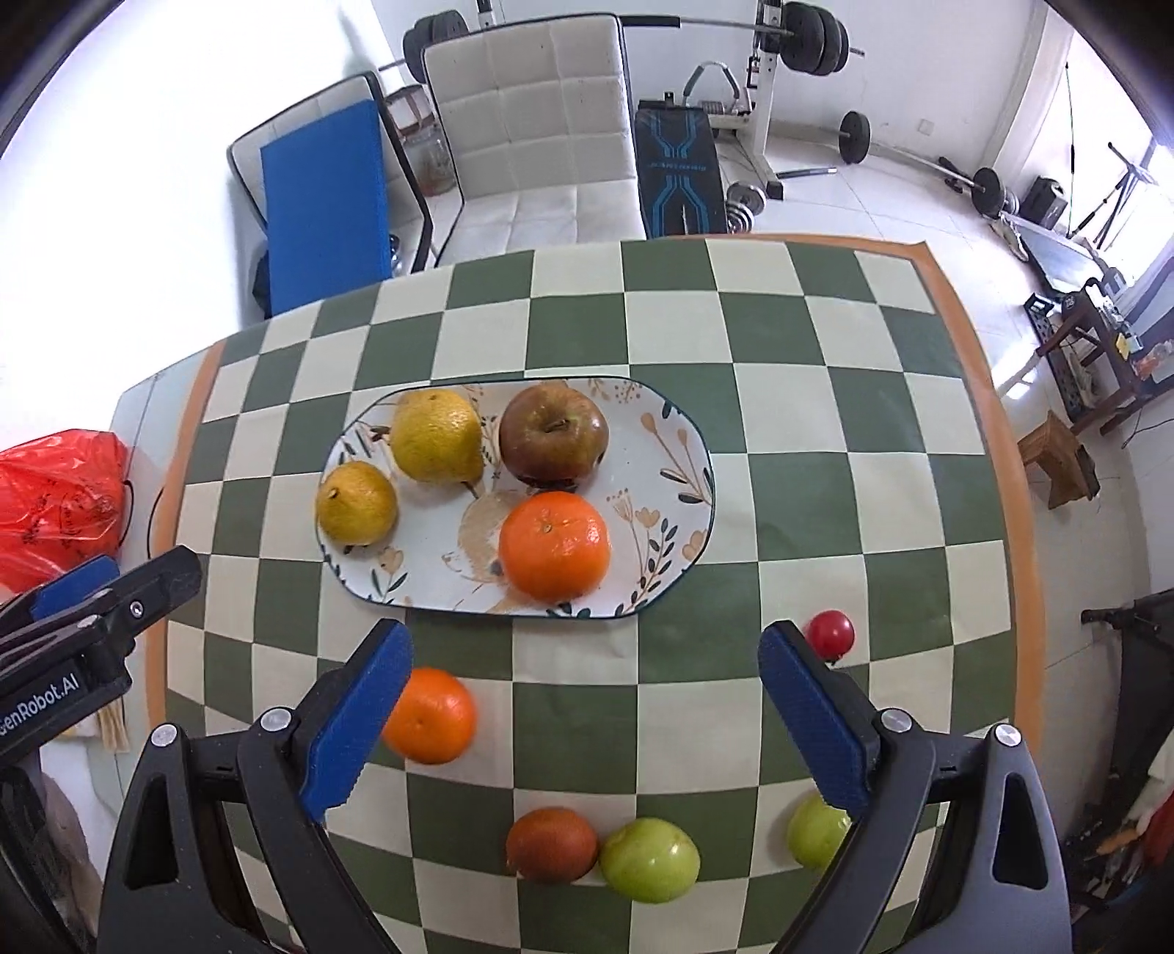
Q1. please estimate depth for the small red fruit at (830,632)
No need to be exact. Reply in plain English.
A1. Its depth is about 24 cm.

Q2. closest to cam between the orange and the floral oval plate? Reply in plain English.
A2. It looks like the orange is nearer.

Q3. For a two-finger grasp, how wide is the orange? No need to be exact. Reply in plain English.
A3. Somewhere near 6 cm.

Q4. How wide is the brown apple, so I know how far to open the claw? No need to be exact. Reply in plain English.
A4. About 6 cm.

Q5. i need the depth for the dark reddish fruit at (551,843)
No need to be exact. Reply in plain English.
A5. Looks like 19 cm.

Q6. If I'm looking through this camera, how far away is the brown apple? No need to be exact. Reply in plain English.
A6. Maybe 25 cm.

